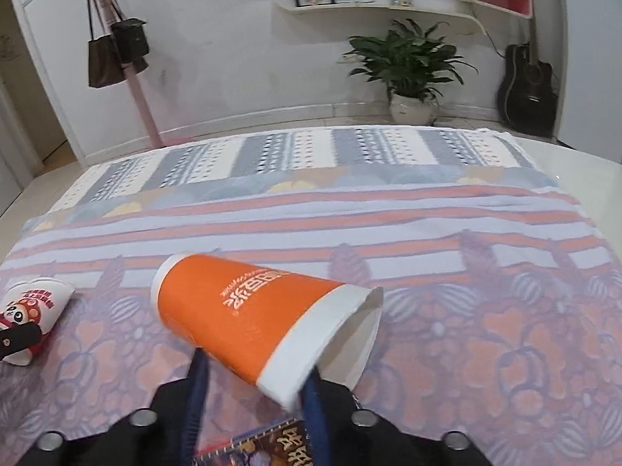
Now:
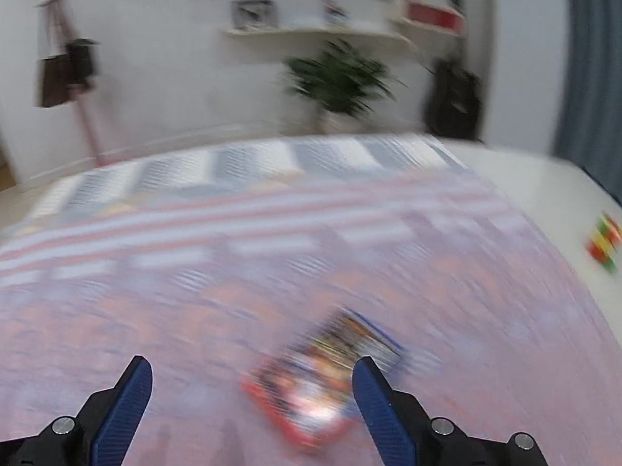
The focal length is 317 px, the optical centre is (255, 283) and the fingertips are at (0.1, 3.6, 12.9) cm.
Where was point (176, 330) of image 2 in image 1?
[141, 374]
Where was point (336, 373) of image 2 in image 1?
out of view
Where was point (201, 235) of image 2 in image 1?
[197, 251]
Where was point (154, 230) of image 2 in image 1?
[152, 240]
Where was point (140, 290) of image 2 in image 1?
[121, 314]
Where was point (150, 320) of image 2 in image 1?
[120, 356]
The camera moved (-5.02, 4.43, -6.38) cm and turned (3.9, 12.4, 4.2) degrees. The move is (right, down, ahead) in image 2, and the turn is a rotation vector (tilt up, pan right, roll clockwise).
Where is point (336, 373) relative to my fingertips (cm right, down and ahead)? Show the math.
Same point in image 1: out of view, so can't triangulate
Depth by eye ≈ 17.7 cm
Right of the camera ≈ 4.7 cm
Down from the camera ≈ 5.3 cm
From the fingertips = (right, down, depth) - fingertips = (4.7, 5.3, 17.7) - (0.1, 3.6, 12.9) = (4.6, 1.7, 4.8) cm
Between the fingers? no
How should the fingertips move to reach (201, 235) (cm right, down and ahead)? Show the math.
Same point in image 1: (197, 251)
Lens distortion: small
With the camera's turn undone = (197, 251) rotated by (-3.9, -12.4, -4.2) degrees = (121, 279)
Disparity in x = 121 - 201 = -80 px
Pixels from centre = 121 - 255 = -134 px
Depth = (focal length * move right - pixels from centre * move ahead) / disparity = (317 * (-5.02) - (-134) * (-6.38)) / (-80) = (-1591.34 - 854.92) / (-80) = -2446.26 / (-80) = 30.6 cm
Right of the camera = (x - centre x) * depth / focal length = (201 - 255) * 30.6 / 317 = -5.2 cm
Down from the camera = (y - centre y) * depth / focal length = (235 - 283) * 30.6 / 317 = -4.6 cm
From the fingertips = (right, down, depth) - fingertips = (-5.2, -4.6, 30.6) - (0.1, 3.6, 12.9) = (-5.3, -8.2, 17.7) cm
Between the fingers? no
